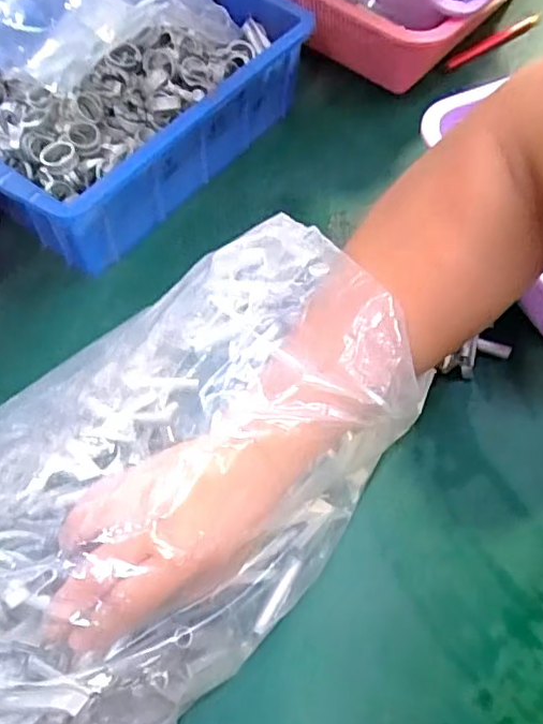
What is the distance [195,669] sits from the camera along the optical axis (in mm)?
313

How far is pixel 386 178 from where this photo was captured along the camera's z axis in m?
0.552

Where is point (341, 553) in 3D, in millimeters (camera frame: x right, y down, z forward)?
(45, 123, 383)

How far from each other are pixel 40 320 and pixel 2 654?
249mm

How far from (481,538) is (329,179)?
1.068 feet

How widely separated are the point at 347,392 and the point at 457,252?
0.083 m

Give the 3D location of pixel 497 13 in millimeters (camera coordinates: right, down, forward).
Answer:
(234, -359, 650)

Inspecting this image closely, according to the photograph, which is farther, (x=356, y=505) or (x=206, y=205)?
(x=206, y=205)

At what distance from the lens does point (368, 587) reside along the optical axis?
1.235 ft

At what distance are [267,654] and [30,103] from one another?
42.8 centimetres

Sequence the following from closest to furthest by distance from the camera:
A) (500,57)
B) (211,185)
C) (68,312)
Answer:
(68,312), (211,185), (500,57)

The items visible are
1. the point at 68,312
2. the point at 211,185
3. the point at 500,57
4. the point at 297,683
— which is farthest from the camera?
the point at 500,57

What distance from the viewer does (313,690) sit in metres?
0.347

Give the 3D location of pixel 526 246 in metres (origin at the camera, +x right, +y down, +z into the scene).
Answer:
(0.119, -0.054, 0.287)

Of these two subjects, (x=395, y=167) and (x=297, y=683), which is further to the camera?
(x=395, y=167)

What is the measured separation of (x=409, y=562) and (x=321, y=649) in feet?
0.255

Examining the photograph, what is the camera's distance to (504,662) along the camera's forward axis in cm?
35.6

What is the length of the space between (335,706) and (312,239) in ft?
0.867

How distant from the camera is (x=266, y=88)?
527 mm

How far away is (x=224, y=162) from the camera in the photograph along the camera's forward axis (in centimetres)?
53.6

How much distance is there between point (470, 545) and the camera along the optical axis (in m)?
0.388

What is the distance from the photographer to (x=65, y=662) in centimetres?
30.3
